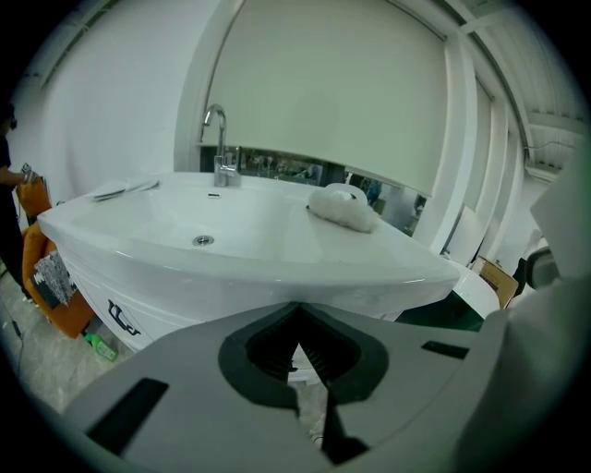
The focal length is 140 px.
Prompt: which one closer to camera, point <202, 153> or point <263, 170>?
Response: point <202, 153>

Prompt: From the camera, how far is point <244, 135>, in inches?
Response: approximately 22.4 in

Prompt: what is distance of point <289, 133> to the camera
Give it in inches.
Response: approximately 23.1 in

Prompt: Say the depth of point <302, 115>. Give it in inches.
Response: approximately 21.6 in

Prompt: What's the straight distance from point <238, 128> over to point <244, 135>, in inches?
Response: approximately 1.7 in

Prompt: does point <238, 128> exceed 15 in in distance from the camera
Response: yes

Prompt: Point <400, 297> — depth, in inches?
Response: approximately 4.8 in

